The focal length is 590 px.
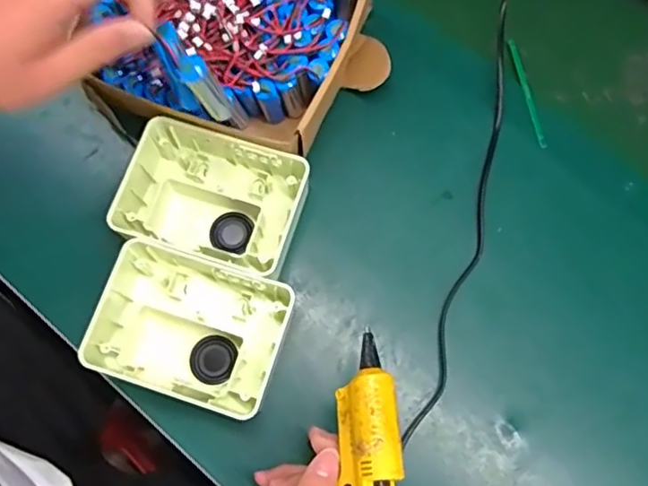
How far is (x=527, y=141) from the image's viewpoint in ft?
1.767

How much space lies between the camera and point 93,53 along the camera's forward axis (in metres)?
0.361

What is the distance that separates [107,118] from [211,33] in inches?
5.80

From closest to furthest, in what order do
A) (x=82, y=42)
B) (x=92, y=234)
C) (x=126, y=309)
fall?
(x=82, y=42)
(x=126, y=309)
(x=92, y=234)

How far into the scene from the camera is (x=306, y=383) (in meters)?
0.482

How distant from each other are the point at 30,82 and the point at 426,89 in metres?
0.338

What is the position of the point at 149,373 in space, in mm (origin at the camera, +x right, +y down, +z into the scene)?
(-142, 106, 481)

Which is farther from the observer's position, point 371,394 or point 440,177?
point 440,177

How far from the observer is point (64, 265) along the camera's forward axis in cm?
54.0

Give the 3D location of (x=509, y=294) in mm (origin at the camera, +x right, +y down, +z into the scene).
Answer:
(157, 44, 505)

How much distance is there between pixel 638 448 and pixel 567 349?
0.092 meters

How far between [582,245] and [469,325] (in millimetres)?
125

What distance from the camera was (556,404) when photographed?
0.483 metres

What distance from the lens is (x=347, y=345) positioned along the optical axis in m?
0.491

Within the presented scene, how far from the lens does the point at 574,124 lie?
552mm

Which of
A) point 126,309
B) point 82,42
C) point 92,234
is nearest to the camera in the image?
point 82,42

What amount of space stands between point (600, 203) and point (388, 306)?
212mm

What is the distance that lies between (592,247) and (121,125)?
0.436 meters

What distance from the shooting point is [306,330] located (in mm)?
497

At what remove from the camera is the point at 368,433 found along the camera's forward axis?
0.372 meters

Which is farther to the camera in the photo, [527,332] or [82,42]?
[527,332]

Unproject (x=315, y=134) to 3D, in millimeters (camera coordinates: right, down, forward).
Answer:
(-7, -97, 533)
